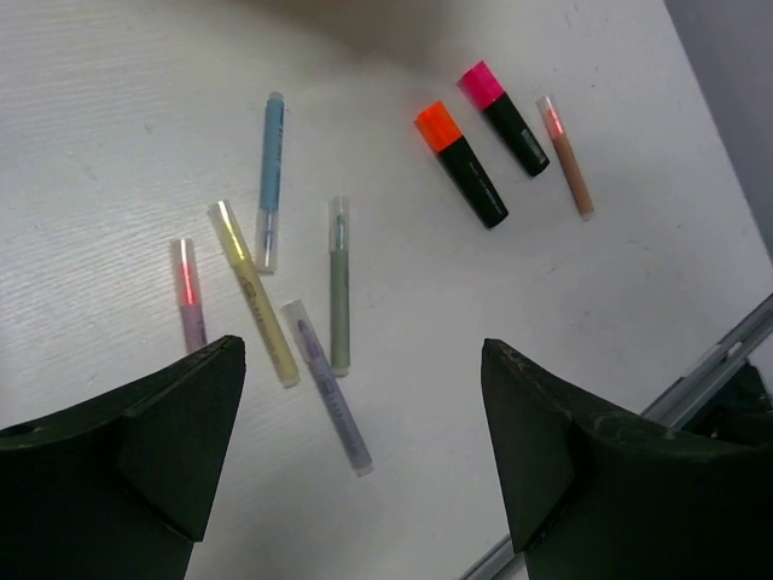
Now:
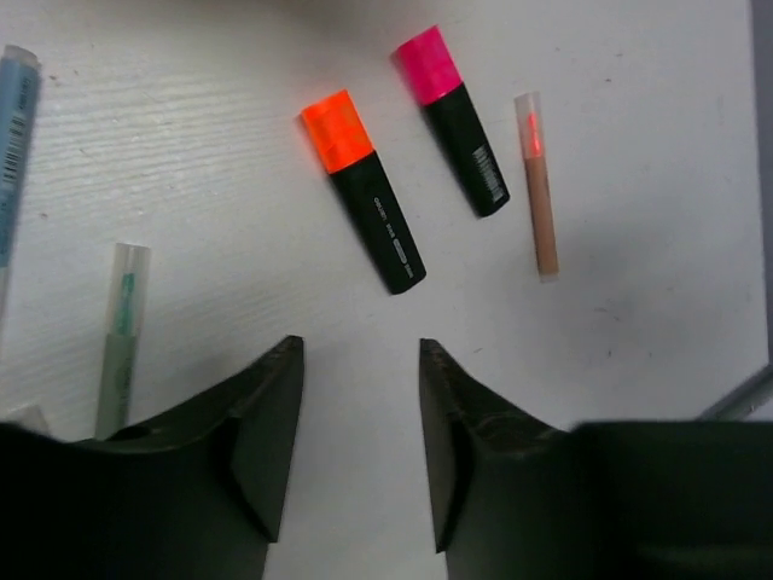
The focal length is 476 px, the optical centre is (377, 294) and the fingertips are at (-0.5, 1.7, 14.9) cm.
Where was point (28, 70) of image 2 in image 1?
[282, 104]
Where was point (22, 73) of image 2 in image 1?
[280, 105]
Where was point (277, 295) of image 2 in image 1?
[418, 228]
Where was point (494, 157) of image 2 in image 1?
[534, 136]
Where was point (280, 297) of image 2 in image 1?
[420, 230]
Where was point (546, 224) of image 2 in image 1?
[578, 179]
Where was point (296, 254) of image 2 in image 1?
[425, 204]
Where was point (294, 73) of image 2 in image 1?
[405, 97]
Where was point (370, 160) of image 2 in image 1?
[460, 140]
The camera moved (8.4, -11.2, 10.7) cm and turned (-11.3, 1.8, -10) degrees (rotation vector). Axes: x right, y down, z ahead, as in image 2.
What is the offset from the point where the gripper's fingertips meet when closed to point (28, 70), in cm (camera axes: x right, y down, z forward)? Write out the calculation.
Same point in image 1: (282, 104)
Lens distortion: small
Corrected for the turn = (282, 104) rotated by (11.3, -1.8, 10) degrees = (302, -34)
Disparity in x = 302 - 28 = 274 px
Pixels from centre = 302 - 377 = -75 px
Depth = (focal length · move right - pixels from centre · move ahead) / disparity = (476 · 8.4 - (-75) · 10.7) / 274 = (3998.4 - (-802.5)) / 274 = 4800.9 / 274 = 17.5 cm
Right of the camera ≈ -13.0 cm
Down from the camera ≈ -8.3 cm
Offset = (right, down, depth) - fingertips = (-13.0, -8.3, 17.5) - (-0.5, 1.7, 14.9) = (-12.5, -10.0, 2.6) cm
Between the fingers? no
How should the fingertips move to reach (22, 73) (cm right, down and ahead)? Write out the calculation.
Same point in image 1: (280, 105)
Lens distortion: small
Corrected for the turn = (280, 105) rotated by (11.3, -1.8, 10) degrees = (300, -34)
Disparity in x = 300 - 22 = 278 px
Pixels from centre = 300 - 377 = -77 px
Depth = (focal length · move right - pixels from centre · move ahead) / disparity = (476 · 8.4 - (-77) · 10.7) / 278 = (3998.4 - (-823.9)) / 278 = 4822.3 / 278 = 17.3 cm
Right of the camera ≈ -13.1 cm
Down from the camera ≈ -8.2 cm
Offset = (right, down, depth) - fingertips = (-13.1, -8.2, 17.3) - (-0.5, 1.7, 14.9) = (-12.6, -9.9, 2.4) cm
Between the fingers? no
